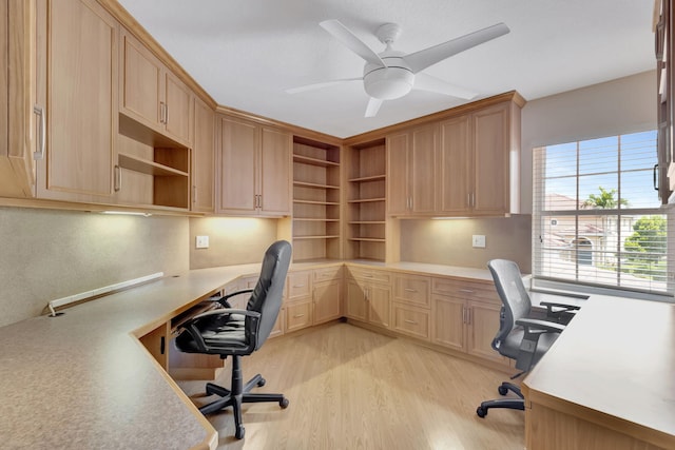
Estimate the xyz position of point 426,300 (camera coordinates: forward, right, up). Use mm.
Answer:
(3143, 920, -784)

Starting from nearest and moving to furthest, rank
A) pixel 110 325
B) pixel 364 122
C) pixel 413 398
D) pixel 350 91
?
pixel 110 325, pixel 413 398, pixel 350 91, pixel 364 122

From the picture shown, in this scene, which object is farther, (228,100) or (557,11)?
(228,100)

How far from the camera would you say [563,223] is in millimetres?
2812

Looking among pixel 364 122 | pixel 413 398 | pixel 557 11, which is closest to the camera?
pixel 557 11

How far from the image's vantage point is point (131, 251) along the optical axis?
7.65 feet

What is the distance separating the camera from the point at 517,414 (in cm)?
208

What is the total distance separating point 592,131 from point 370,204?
2.49 meters

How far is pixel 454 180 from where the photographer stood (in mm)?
3186

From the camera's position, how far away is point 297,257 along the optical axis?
13.5 feet

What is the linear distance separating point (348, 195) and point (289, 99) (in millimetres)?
1751

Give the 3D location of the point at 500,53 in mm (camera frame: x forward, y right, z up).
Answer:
(2080, 1113, 1175)

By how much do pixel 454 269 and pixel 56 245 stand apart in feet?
10.8

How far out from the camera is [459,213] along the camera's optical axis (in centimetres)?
313

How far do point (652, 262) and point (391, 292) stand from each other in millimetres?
2163

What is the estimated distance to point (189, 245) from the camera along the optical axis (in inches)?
126

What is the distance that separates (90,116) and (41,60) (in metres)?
0.30

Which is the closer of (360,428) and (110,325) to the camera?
(110,325)

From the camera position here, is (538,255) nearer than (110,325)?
No

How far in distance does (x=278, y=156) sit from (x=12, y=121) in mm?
2975

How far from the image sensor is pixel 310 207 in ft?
14.1

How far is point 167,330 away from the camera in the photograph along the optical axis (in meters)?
1.66

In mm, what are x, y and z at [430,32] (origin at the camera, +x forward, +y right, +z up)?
(1837, 563, 1164)
